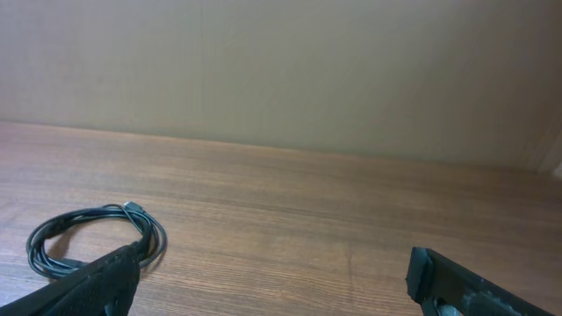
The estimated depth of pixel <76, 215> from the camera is 37 centimeters.
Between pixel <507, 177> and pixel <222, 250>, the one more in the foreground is pixel <222, 250>.
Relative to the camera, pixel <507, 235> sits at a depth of 41 centimeters.
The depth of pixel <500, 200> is 50 centimeters.
